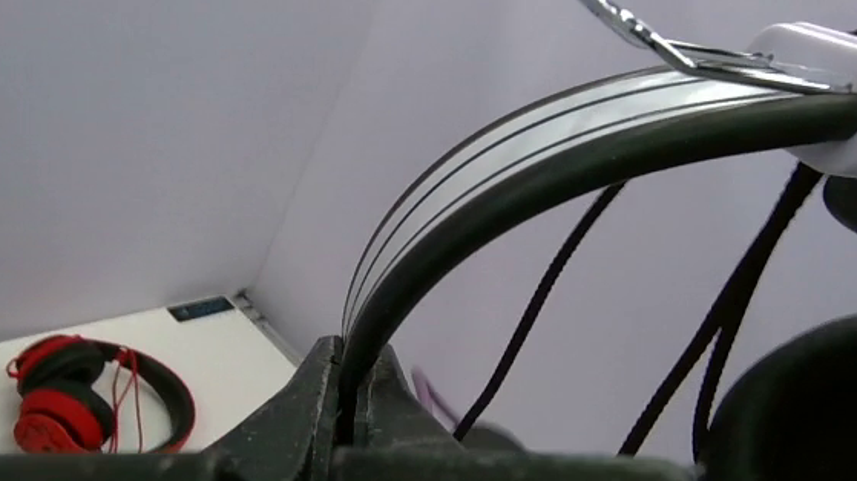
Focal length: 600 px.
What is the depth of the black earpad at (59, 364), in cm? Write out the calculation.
Real span: about 7.1 cm
Endpoints: (32, 368), (103, 360)
Span in the image = sqrt((103 - 32)^2 + (368 - 360)^2) = 71 px
Distance from the camera = focal length * real span / span in the image = 600 * 7.1 / 71 = 60.0 cm
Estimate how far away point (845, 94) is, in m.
0.09
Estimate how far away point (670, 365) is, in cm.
67.8
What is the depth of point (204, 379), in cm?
80.0
